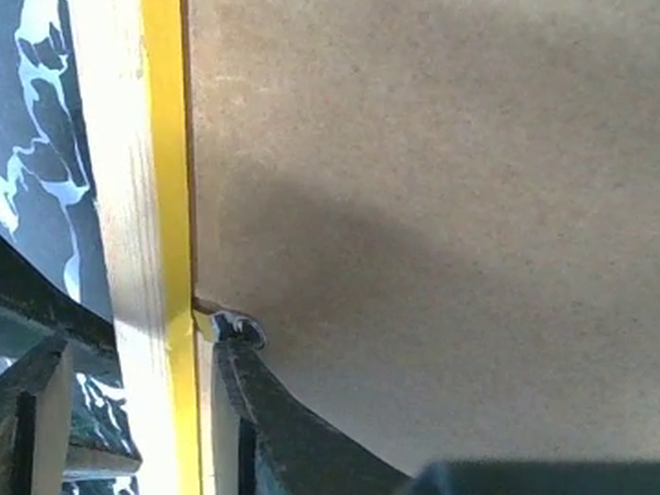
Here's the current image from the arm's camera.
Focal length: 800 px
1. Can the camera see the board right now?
yes
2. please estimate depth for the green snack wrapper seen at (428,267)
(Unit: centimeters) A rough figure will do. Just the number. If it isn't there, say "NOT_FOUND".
NOT_FOUND
